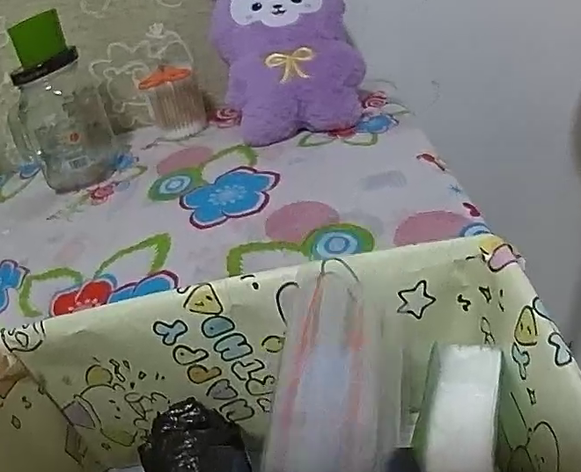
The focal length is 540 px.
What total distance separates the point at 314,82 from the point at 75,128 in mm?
234

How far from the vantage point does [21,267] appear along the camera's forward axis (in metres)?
0.427

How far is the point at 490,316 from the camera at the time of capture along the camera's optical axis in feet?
0.567

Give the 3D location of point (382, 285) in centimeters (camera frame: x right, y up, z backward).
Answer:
(3.1, -1.6, -17.8)

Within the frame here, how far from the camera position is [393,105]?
548mm

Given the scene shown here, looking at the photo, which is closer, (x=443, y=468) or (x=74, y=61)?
(x=443, y=468)

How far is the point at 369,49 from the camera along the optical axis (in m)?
0.626

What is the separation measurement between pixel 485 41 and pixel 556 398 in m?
0.602

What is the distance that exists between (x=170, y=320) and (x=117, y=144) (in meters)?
0.430

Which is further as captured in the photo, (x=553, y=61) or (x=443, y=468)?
(x=553, y=61)

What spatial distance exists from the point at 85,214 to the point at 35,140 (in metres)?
0.103

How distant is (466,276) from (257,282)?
0.071m

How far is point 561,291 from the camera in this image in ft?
2.797

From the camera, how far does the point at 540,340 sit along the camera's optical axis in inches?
5.45

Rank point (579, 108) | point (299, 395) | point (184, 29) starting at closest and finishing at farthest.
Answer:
point (299, 395) < point (184, 29) < point (579, 108)

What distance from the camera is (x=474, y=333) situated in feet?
0.610

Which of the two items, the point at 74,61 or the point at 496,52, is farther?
the point at 496,52

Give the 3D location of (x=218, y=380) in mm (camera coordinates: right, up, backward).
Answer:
(-27, -52, -193)

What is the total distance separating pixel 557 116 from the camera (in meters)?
0.680

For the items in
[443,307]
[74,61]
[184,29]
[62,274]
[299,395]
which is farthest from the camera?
[184,29]

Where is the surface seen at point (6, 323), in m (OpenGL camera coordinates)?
(-0.214, -0.058, -0.364)

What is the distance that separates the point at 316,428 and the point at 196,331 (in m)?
0.080

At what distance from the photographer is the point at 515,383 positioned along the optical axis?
0.149m
